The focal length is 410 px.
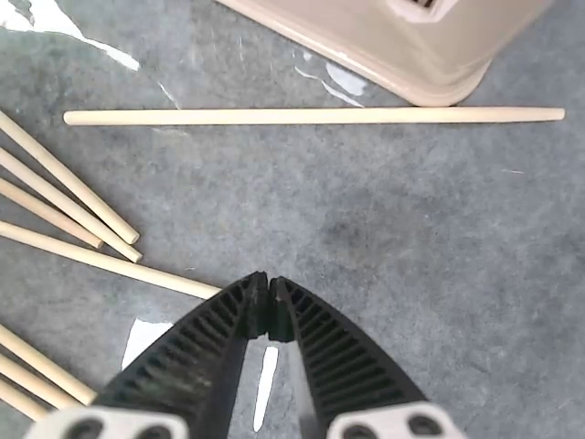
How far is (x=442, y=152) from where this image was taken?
0.526ft

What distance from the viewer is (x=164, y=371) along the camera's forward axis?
8.7 centimetres

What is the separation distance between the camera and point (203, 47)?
0.171 meters

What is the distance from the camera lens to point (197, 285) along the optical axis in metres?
0.170

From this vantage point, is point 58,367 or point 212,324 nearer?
point 212,324

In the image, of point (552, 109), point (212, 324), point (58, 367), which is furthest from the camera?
point (58, 367)

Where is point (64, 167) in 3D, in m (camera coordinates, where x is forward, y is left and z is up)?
(0.177, 0.095, 0.020)

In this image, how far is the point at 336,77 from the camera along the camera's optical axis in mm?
165

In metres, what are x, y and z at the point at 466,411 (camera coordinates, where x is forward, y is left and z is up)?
(0.160, -0.069, -0.076)

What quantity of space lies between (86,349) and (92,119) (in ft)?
0.321

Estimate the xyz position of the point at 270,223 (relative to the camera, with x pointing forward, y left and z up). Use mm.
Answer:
(168, 7, -4)

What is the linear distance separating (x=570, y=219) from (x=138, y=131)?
0.173m

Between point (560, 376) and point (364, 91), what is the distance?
0.131m

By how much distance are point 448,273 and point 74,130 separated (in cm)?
16.5

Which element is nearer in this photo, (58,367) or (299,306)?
(299,306)

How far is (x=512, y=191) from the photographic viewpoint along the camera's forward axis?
0.518ft

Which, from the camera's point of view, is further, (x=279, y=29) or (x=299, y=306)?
(x=279, y=29)

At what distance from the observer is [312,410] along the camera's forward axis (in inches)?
3.19

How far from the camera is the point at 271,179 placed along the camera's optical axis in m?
0.168

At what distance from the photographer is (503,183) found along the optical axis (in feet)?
0.519

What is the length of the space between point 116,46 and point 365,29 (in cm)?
10.5

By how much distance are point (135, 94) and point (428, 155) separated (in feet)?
0.400

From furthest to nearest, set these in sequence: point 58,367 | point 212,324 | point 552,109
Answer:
point 58,367 > point 552,109 > point 212,324
